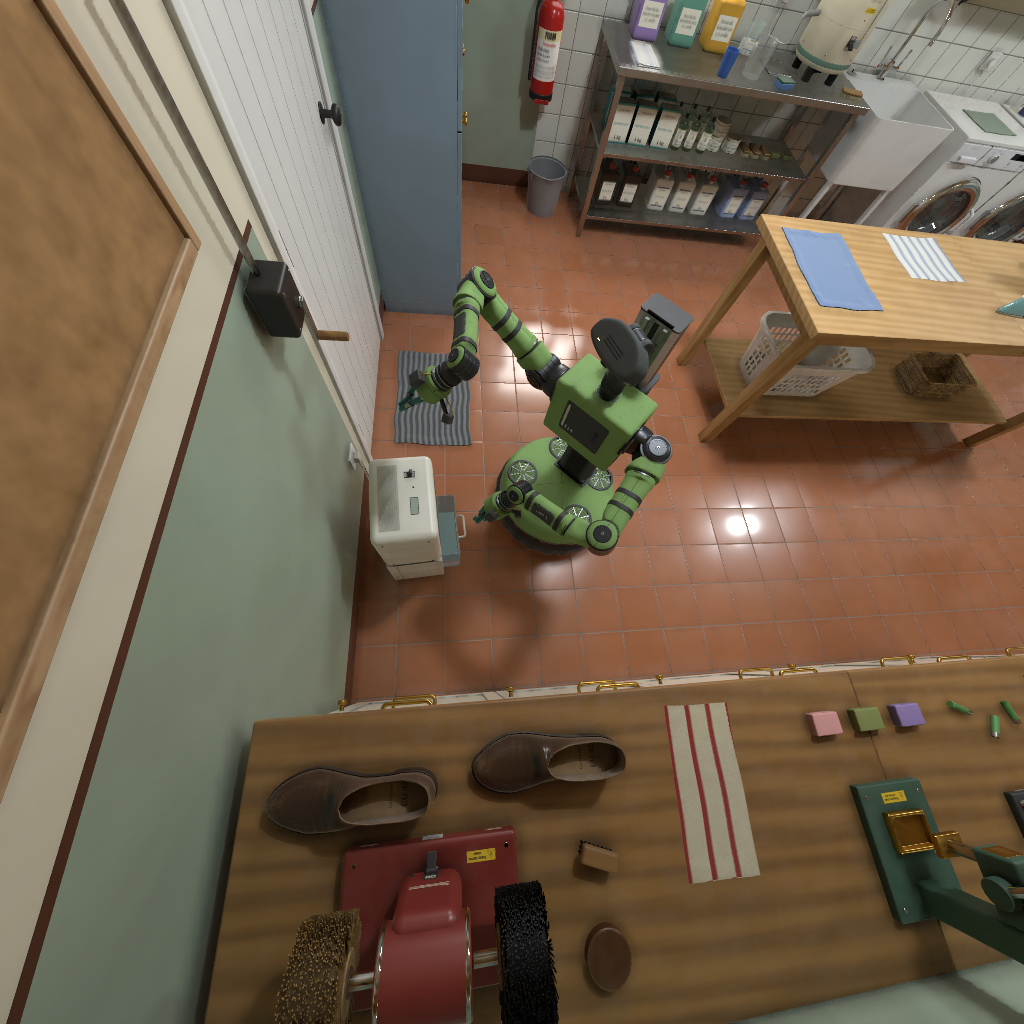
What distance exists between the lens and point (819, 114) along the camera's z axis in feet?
8.748

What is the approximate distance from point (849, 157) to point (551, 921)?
4063 millimetres

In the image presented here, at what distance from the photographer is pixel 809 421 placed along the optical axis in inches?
95.23

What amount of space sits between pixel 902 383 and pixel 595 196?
2367 millimetres

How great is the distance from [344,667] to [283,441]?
90.6 cm

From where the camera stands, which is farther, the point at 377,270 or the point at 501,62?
the point at 501,62

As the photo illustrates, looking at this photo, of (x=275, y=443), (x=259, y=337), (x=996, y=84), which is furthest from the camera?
(x=996, y=84)

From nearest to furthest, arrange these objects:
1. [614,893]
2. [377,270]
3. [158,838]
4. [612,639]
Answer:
[158,838] → [614,893] → [612,639] → [377,270]

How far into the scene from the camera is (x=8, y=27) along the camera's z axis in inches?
13.69

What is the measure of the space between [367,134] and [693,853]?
252.6cm

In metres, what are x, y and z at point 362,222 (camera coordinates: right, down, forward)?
(-0.711, -1.377, 1.794)

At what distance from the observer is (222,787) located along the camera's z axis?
68.5 centimetres

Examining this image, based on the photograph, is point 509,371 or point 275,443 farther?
point 509,371

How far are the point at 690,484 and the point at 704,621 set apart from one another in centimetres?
74.7

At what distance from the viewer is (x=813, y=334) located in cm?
146.6

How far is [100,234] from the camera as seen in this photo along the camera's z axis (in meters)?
0.436

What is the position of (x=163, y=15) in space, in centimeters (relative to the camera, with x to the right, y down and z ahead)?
(-52.4, -74.7, 56.7)

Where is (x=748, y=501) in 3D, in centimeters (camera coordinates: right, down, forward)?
(133.3, -5.9, 212.5)

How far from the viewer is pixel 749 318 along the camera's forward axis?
272.5cm

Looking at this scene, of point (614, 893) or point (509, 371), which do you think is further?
point (509, 371)

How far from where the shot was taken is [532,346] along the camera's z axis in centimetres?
112.5

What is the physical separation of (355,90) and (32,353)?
178.3 centimetres

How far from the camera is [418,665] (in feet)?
5.225
